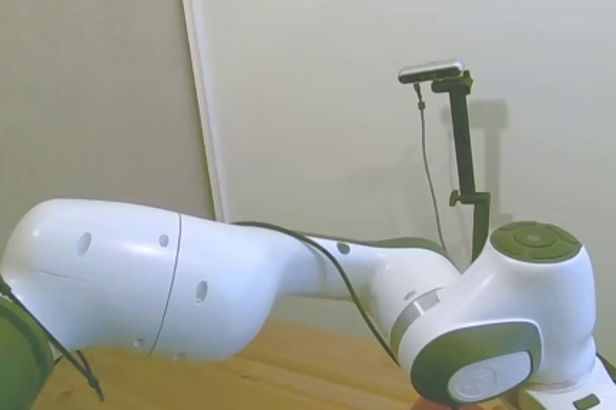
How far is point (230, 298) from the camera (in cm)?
38.7
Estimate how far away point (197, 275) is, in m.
0.380
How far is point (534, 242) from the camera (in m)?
0.457
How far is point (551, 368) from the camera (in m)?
0.489
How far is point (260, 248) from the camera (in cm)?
42.3
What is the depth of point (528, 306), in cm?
45.3
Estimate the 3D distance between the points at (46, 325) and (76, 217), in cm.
7.3
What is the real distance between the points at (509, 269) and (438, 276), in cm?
7.1
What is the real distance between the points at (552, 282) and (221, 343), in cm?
26.2
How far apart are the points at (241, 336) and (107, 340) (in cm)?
9.2
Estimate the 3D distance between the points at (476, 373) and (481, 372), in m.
0.004
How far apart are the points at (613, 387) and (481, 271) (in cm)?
16.5
